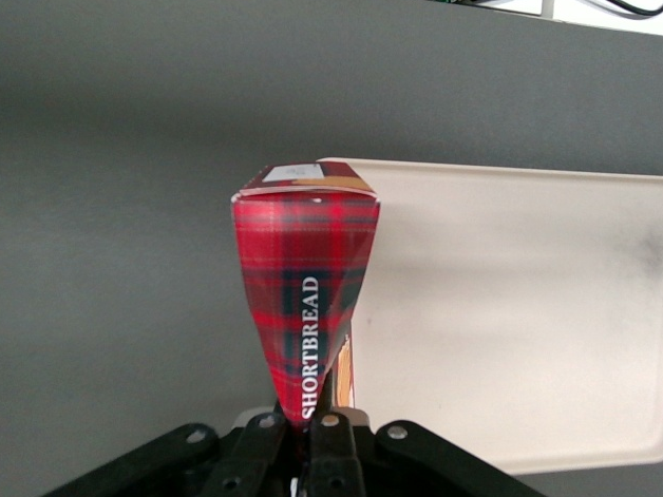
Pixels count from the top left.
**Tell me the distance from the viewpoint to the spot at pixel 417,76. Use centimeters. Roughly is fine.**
~33 cm.

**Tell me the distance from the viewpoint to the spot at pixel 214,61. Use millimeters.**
~304 mm.

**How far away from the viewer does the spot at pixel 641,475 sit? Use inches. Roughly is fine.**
~15 in.

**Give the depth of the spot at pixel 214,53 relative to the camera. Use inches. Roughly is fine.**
~12 in.

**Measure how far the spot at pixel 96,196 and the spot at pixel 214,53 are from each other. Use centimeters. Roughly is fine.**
~14 cm.

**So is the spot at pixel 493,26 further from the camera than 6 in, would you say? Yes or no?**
Yes.

